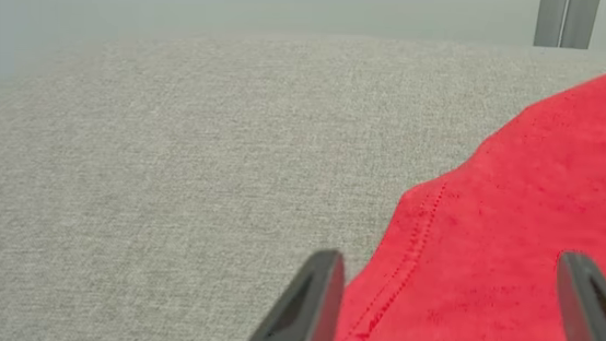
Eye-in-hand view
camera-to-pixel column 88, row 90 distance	0.358 m
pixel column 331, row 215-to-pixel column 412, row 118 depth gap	0.058 m
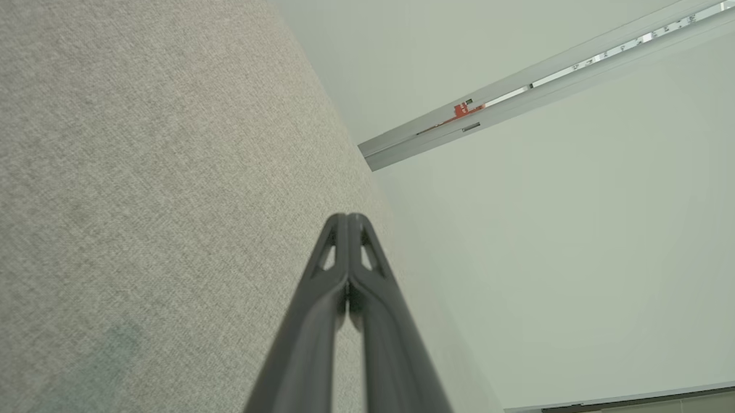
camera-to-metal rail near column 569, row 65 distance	0.651 m
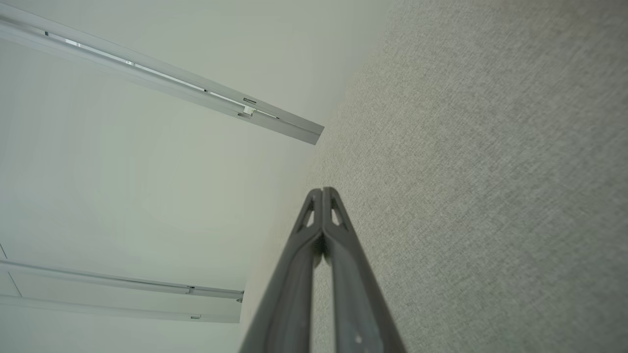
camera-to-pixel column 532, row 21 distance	0.139 m
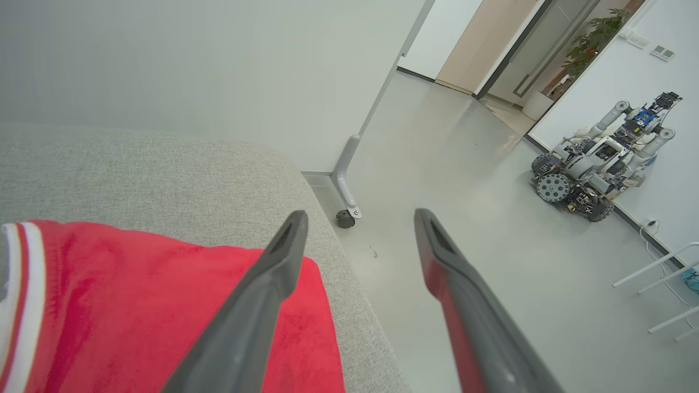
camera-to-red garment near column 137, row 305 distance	0.150 m
